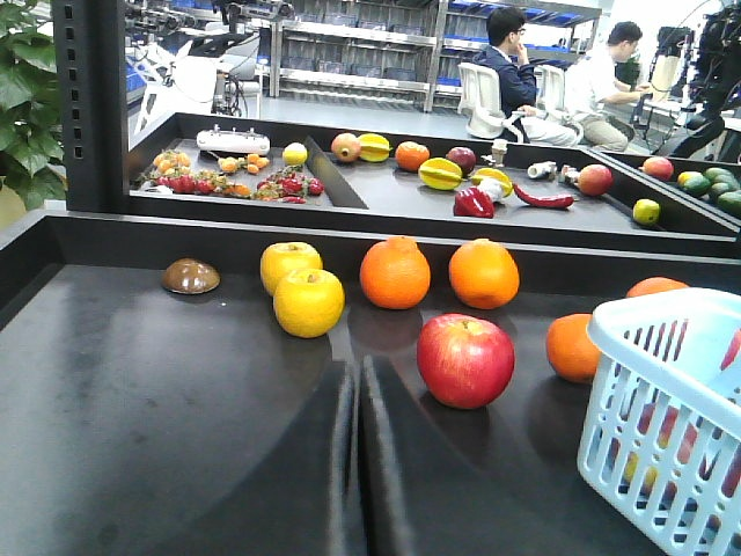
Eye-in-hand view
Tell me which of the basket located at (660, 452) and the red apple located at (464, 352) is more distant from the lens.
That's the red apple.
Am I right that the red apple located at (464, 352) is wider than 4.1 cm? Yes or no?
Yes
